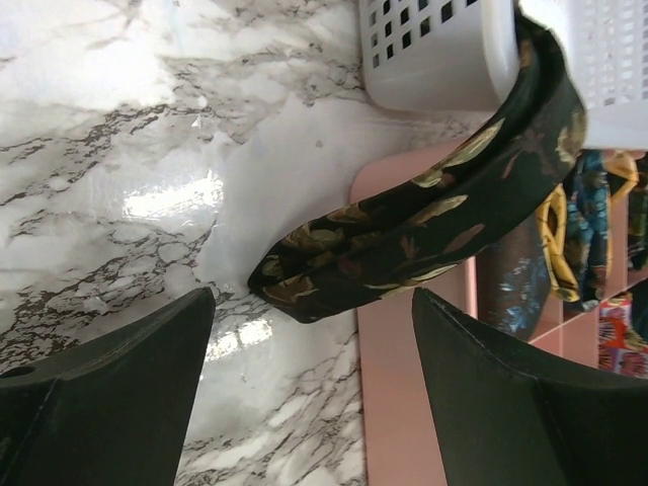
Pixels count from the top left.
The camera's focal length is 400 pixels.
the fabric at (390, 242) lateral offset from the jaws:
Right 3.0 centimetres.
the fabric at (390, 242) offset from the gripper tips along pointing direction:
1.4 centimetres.
